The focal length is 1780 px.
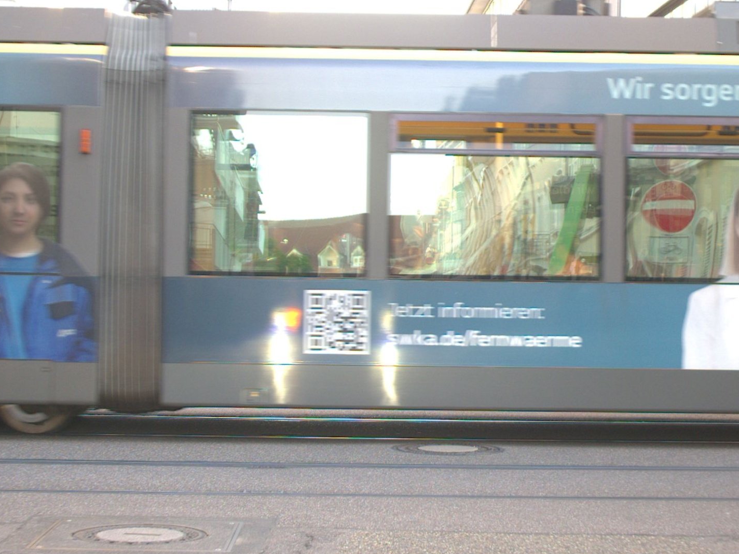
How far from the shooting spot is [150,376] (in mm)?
13483

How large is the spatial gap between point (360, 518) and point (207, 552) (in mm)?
1432

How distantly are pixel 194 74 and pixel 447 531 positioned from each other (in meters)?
5.06

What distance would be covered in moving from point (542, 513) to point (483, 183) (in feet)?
11.5

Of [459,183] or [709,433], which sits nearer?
[459,183]

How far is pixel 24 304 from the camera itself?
44.1 ft

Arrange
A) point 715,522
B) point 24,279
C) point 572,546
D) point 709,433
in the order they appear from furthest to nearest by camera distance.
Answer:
point 709,433, point 24,279, point 715,522, point 572,546

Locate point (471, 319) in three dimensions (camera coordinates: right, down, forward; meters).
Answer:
(0.78, 0.32, 13.45)

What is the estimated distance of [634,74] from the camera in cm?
1347

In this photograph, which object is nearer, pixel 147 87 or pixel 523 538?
pixel 523 538

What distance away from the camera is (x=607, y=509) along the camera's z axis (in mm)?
10903

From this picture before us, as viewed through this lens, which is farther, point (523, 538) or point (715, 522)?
point (715, 522)

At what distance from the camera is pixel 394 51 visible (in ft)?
44.8

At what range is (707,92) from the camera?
13.5 m

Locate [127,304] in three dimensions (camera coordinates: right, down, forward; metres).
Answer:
(-1.83, 0.21, 13.47)

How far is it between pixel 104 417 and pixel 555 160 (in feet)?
13.2

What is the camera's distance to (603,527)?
10209 millimetres

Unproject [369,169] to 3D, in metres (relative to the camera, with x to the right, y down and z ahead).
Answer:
(0.00, -0.96, 15.98)

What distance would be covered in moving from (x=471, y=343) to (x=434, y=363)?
32cm

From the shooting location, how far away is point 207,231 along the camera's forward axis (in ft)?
44.1

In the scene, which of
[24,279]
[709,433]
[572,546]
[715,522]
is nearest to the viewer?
[572,546]

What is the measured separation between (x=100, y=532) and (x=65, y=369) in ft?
13.2

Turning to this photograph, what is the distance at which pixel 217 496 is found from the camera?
11176 mm
